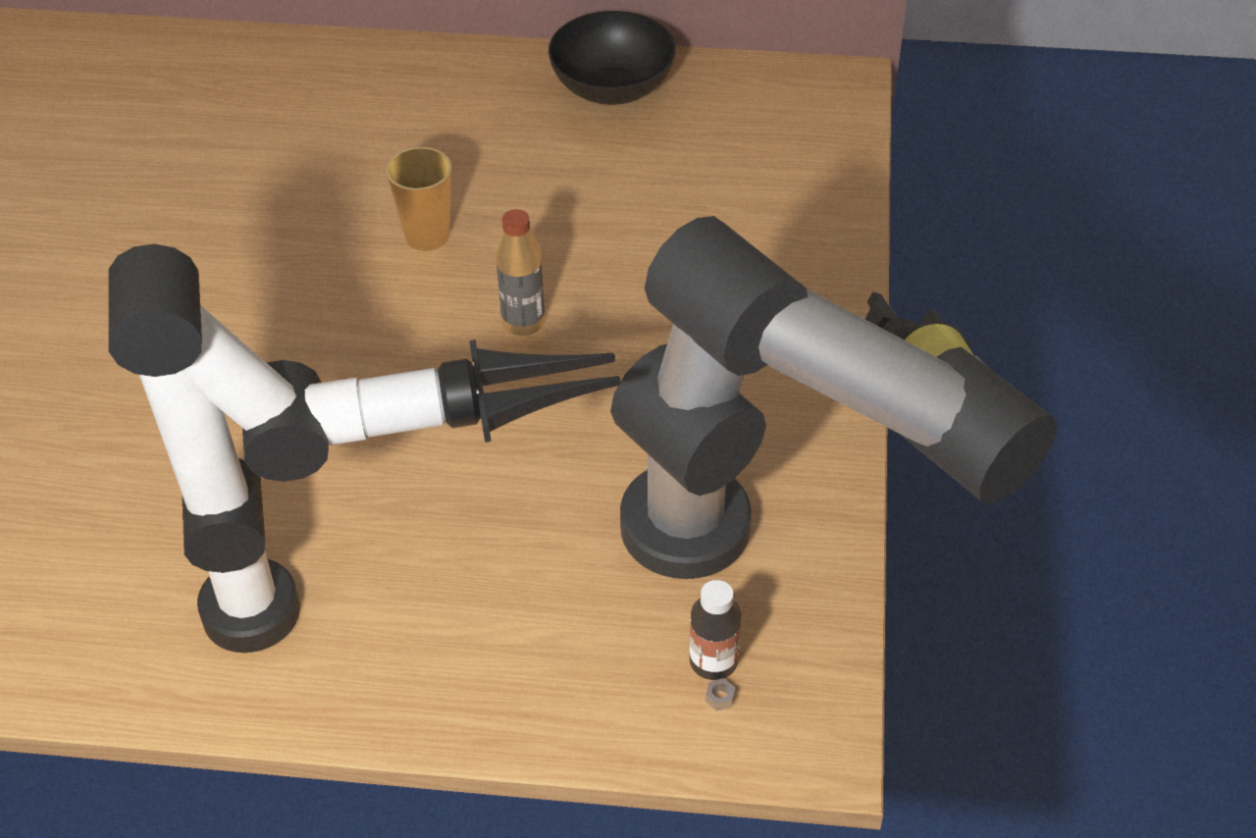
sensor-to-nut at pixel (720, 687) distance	1.71 meters
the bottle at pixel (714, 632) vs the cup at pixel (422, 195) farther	The cup
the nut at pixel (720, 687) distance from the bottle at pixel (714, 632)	0.07 meters
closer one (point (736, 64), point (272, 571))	Point (272, 571)
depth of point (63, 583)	1.81 meters
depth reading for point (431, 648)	1.75 meters
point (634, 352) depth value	2.01 meters
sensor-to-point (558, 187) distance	2.20 meters
